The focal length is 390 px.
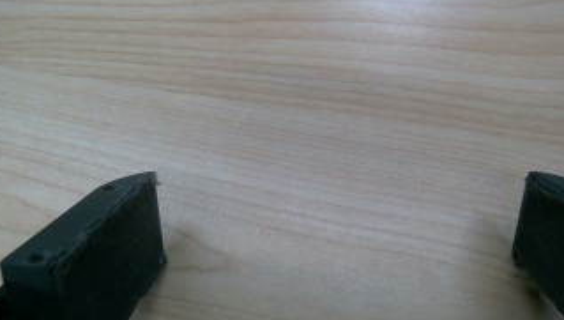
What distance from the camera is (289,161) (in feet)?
0.318

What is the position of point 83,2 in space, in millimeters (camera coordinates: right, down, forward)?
(-65, -52, 131)

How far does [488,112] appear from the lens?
99 mm

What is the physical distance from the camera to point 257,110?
10.5 cm

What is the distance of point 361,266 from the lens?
0.083 meters

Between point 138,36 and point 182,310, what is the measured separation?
0.274ft

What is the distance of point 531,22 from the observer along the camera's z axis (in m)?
0.112

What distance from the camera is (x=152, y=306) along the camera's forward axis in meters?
0.083

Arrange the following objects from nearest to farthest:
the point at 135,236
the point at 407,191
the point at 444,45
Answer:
1. the point at 135,236
2. the point at 407,191
3. the point at 444,45

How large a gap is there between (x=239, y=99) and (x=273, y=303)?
5.4cm

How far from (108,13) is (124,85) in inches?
1.26

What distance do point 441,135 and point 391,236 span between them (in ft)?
0.100

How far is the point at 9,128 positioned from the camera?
10.9 centimetres

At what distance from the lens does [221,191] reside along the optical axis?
9.5 centimetres

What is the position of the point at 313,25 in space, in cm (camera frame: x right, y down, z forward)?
(1.0, -4.1, 11.8)

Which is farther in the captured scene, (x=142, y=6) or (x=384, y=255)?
(x=142, y=6)

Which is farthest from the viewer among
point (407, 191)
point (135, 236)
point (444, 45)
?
point (444, 45)

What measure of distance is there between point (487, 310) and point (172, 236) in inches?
2.78

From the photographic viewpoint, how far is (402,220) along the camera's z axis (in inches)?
3.44

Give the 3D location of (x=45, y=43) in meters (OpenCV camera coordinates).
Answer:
(-0.073, -0.036, 0.123)

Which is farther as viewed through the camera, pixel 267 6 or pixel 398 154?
pixel 267 6

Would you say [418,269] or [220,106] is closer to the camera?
[418,269]

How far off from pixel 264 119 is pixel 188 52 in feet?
0.113
